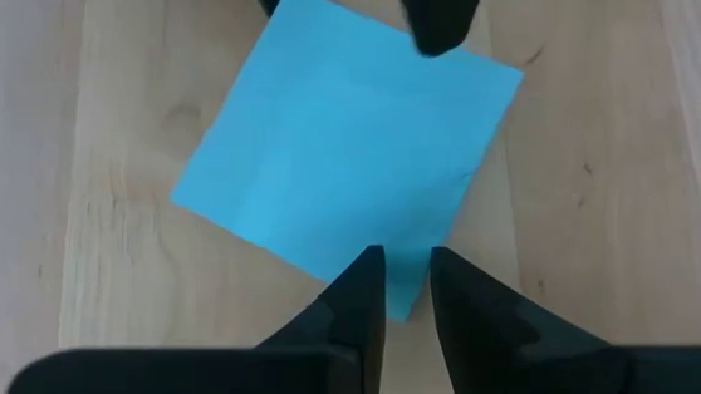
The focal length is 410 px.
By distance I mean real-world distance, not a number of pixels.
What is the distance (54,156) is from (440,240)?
128 millimetres

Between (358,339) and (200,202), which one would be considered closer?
(358,339)

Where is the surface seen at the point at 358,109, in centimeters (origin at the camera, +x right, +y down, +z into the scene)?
(0.2, -2.4, 11.0)

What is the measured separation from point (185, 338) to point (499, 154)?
102mm

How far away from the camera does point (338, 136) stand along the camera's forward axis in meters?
0.110

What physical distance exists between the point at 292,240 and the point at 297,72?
1.88 inches

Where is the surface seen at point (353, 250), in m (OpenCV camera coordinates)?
(0.001, 0.014, 0.108)

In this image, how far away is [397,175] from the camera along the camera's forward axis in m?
0.105

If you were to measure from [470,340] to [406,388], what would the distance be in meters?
0.038

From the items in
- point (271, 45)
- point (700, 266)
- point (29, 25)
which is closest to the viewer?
point (700, 266)

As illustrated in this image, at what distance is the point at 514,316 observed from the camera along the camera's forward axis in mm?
66

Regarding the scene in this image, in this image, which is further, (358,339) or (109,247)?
(109,247)

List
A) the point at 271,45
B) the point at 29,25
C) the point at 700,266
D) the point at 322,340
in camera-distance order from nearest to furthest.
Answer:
the point at 322,340
the point at 700,266
the point at 271,45
the point at 29,25

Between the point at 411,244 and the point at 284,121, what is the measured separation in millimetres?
49

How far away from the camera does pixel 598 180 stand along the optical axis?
0.334 ft

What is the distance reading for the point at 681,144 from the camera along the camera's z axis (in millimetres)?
99

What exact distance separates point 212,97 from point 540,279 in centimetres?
10.9

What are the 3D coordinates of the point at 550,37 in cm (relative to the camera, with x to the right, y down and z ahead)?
(5.6, -4.5, 11.1)

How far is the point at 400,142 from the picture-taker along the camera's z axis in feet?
0.348

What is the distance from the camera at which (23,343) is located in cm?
12.9

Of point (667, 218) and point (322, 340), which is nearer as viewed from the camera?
point (322, 340)

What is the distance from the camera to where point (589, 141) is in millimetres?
104

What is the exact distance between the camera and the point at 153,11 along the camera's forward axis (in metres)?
0.141
